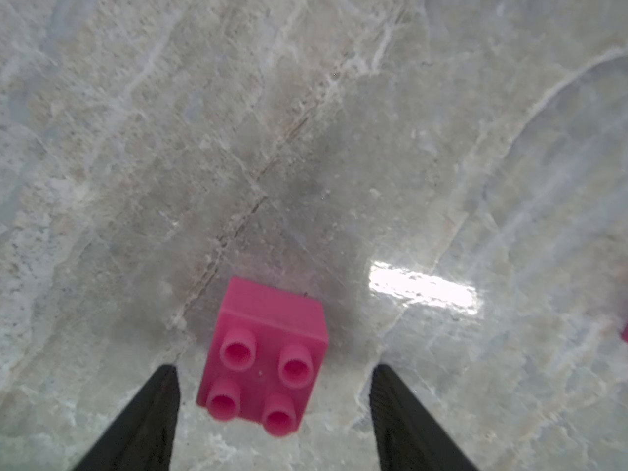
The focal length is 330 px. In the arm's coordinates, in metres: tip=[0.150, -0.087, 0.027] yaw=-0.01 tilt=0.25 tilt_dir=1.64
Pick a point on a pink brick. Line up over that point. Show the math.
Pink brick: pixel (270, 335)
Going straight down, the gripper lands at: (275, 377)
Error right in the picture ≈ -0.001 m
Error up in the picture ≈ 0.016 m
Picture right, in the arm's axes = (cos(yaw), sin(yaw)) = (cos(-0.01), sin(-0.01)) = (1.000, -0.010)
Picture up, in the arm's axes = (-sin(yaw), cos(yaw)) = (0.010, 1.000)
Move = error right × picture right + error up × picture up = -0.001 × (1.000, -0.010) + 0.016 × (0.010, 1.000) = (-0.001, 0.016) m
Target = tip + move = (0.150, -0.087) + (-0.001, 0.016) = (0.149, -0.071) m
Distance to move = √((-0.001)² + 0.016²) = 0.016 m
Lined up before the move (within 0.02 m)? 0.016 < 0.02, so yes
